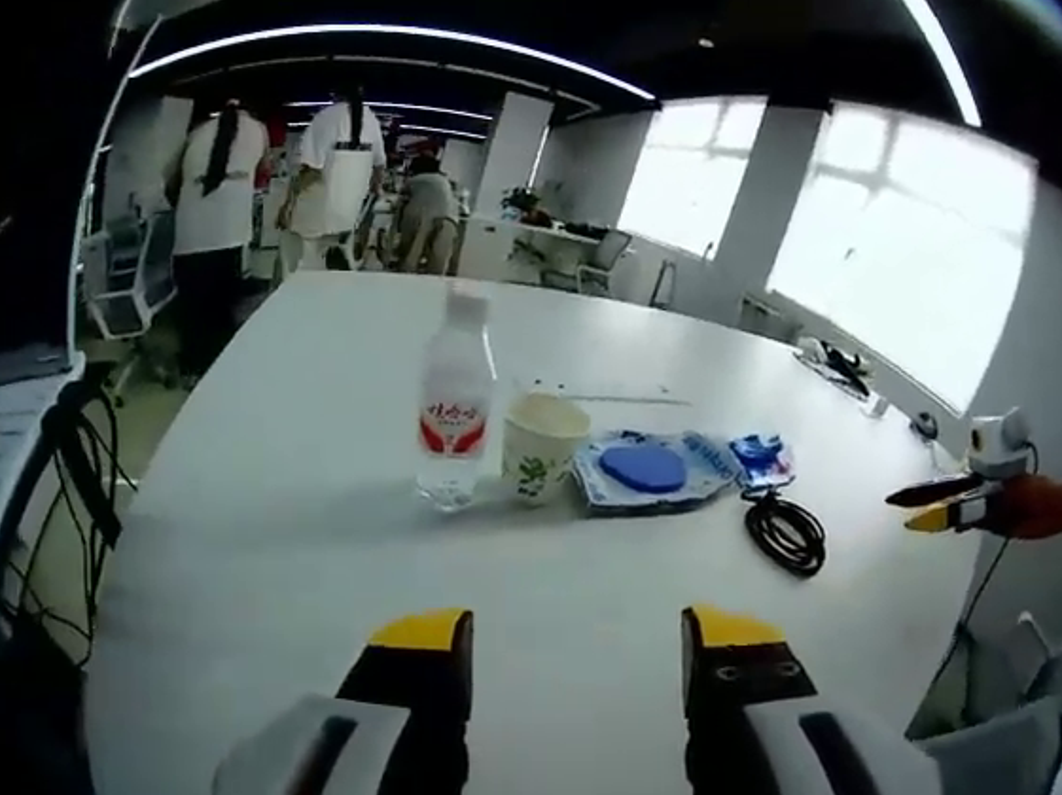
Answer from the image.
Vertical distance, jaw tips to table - 13.7 centimetres.
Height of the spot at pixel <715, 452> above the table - 2.9 centimetres.
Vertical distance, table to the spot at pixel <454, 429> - 8.8 centimetres.
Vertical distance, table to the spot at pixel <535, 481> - 3.3 centimetres.
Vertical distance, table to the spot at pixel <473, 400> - 10.8 centimetres.
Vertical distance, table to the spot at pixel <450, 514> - 0.0 centimetres.
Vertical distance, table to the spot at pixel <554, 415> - 7.5 centimetres.
